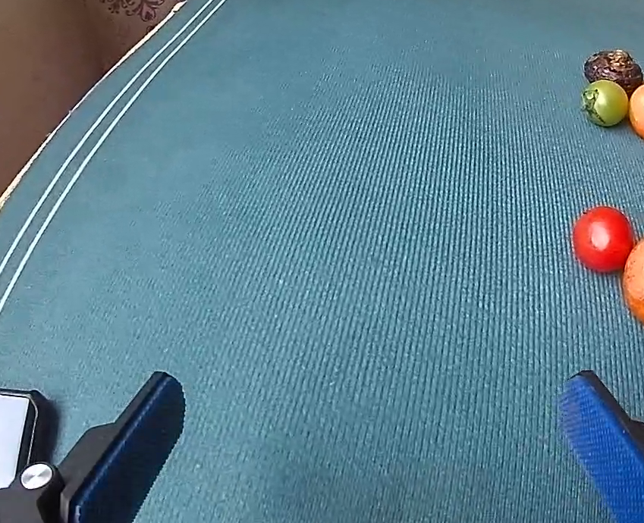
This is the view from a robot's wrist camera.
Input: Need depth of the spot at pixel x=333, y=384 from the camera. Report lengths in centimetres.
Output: ~15.7 centimetres.
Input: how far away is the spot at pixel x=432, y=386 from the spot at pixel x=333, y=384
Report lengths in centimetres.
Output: ~3.4 centimetres.
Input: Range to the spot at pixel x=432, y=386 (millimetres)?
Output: ~152 millimetres.
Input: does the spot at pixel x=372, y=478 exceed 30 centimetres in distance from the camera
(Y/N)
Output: N.
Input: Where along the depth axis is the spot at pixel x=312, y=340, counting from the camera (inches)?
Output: ~6.6 inches.
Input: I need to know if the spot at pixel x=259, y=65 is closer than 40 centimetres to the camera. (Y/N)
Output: Y.
